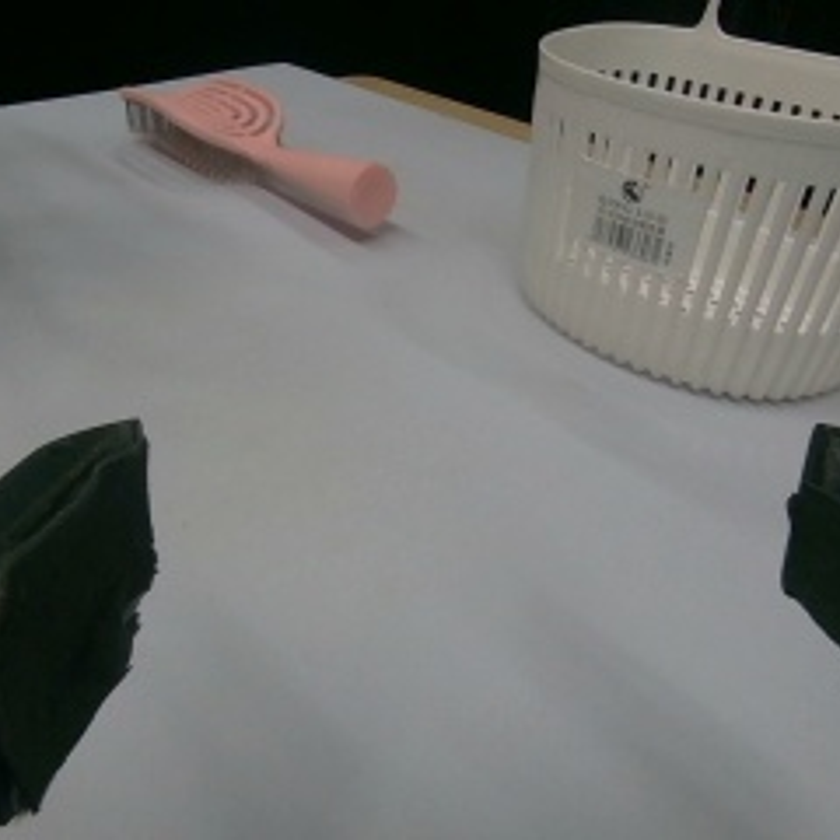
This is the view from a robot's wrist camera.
The real width of the handle @ (344,183) is roughly 3 centimeters.
The distance from the pink brush @ (215,120) to the handle @ (344,183) is 13 centimeters.
